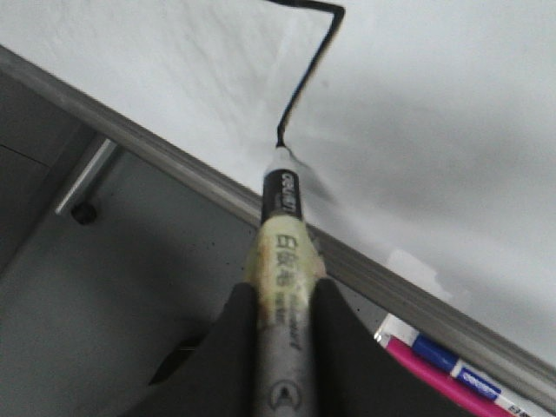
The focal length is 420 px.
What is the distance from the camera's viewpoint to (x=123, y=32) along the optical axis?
0.673 ft

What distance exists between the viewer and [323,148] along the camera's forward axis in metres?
0.171

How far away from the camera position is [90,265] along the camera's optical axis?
1228 millimetres

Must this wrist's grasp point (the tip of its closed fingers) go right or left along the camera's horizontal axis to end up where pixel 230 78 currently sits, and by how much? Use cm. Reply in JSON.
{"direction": "left", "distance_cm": 2.2}

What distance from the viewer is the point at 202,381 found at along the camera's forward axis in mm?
71

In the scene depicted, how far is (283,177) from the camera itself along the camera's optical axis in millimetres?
154

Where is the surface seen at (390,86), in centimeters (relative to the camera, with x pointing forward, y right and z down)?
(14.2, 3.6, -3.7)

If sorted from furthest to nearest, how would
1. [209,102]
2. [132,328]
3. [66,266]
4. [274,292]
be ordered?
1. [66,266]
2. [132,328]
3. [209,102]
4. [274,292]

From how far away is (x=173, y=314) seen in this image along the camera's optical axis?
3.673 feet

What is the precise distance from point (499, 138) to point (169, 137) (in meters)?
0.160

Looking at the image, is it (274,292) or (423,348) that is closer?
(274,292)

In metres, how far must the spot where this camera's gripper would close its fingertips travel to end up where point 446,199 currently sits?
0.074

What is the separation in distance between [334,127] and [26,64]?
8.57 inches

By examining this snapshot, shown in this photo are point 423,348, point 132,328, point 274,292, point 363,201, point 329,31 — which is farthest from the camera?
point 132,328

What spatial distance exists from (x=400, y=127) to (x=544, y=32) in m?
0.049

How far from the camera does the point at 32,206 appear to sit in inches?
49.72

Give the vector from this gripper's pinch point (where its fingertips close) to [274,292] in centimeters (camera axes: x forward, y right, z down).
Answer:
(-0.7, -0.2, -0.8)

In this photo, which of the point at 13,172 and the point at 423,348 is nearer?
the point at 423,348

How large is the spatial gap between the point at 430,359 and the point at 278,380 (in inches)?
10.36

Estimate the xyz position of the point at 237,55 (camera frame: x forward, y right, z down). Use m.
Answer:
(0.172, -0.018, -0.058)

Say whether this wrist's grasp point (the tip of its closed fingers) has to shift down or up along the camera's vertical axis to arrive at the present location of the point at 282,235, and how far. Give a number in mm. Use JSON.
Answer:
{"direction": "up", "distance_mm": 21}

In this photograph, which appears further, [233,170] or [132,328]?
[132,328]

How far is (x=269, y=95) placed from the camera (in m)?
0.173

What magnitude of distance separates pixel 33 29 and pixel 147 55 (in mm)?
95

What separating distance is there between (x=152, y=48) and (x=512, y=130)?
0.510 ft

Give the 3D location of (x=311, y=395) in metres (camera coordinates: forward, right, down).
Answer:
(0.090, 0.006, 0.041)

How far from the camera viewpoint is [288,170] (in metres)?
0.158
